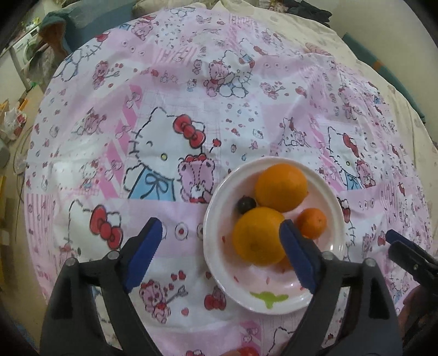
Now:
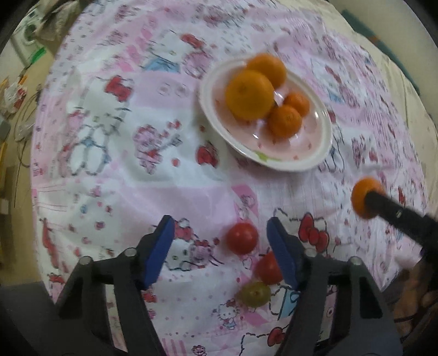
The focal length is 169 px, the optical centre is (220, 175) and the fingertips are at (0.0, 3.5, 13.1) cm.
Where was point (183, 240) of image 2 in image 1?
out of view
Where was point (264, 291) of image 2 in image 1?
out of view
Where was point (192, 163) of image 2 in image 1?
[201, 310]
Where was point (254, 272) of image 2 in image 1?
out of view
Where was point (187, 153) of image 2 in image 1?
[195, 302]
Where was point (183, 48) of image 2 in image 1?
[177, 147]
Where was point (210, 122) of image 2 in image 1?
[214, 277]
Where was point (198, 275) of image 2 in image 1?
out of view
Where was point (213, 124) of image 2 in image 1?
[218, 278]
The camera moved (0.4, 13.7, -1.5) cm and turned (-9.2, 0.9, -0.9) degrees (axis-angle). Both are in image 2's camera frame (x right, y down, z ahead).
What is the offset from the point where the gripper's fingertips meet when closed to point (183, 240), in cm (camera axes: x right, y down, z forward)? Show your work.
Match in image 1: out of view, so can't triangulate
Depth ≈ 15.0 cm
Right of the camera ≈ -3.5 cm
Down from the camera ≈ 6.2 cm
Offset = (right, down, depth) − fingertips = (-3.5, 6.2, 15.0) − (0.0, 3.5, 13.1) = (-3.5, 2.7, 1.9) cm
If I closed now, would that point be between the fingertips? no
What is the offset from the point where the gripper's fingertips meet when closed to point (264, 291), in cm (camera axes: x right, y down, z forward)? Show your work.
Match in image 1: out of view, so can't triangulate
Depth ≈ 13.4 cm
Right of the camera ≈ 4.3 cm
Down from the camera ≈ 11.4 cm
Offset = (right, down, depth) − fingertips = (4.3, 11.4, 13.4) − (0.0, 3.5, 13.1) = (4.3, 7.9, 0.3) cm
If I closed now, would that point be between the fingertips? no
